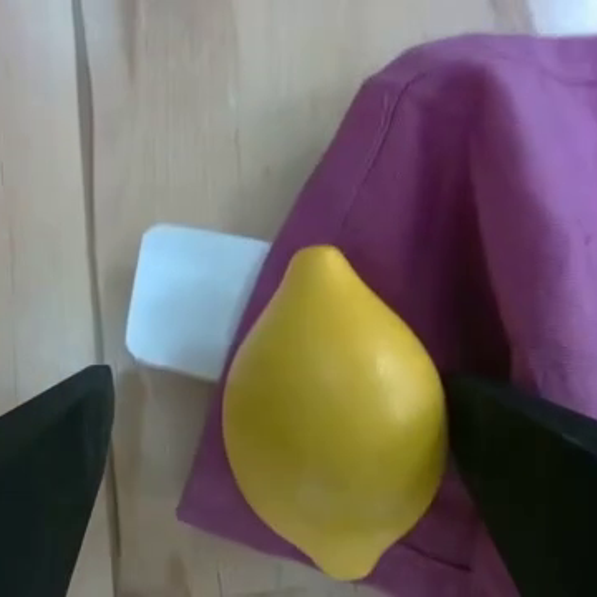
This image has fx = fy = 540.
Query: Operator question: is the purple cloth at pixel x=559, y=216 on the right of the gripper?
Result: Yes
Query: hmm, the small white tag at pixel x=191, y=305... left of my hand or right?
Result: Hmm, left.
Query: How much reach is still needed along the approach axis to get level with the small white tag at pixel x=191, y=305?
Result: 2.4 cm from the fingertips.
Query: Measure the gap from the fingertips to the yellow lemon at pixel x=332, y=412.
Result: My estimate: 1.7 cm.
